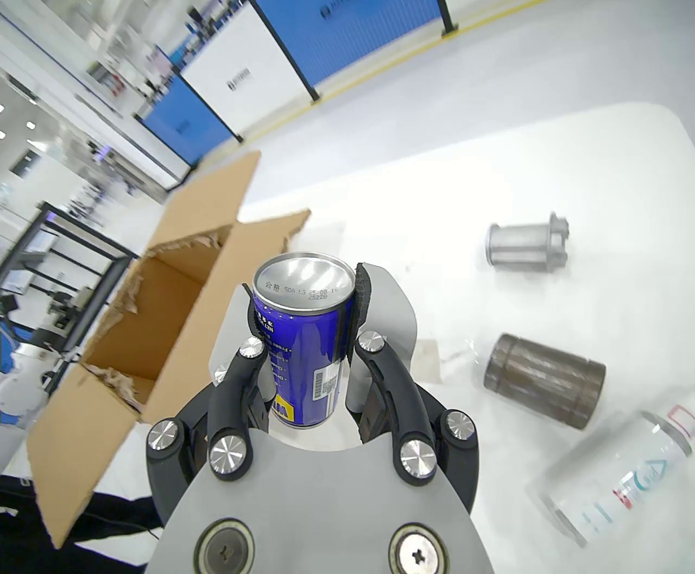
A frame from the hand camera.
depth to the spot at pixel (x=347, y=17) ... 81.9 inches
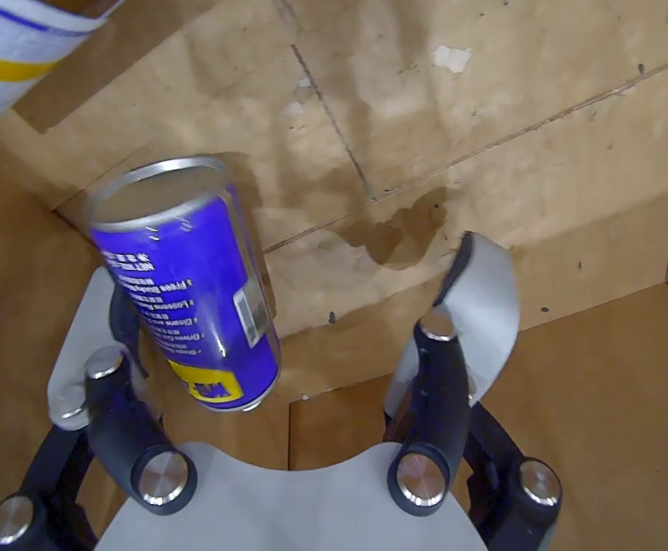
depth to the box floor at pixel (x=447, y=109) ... 4.4 inches
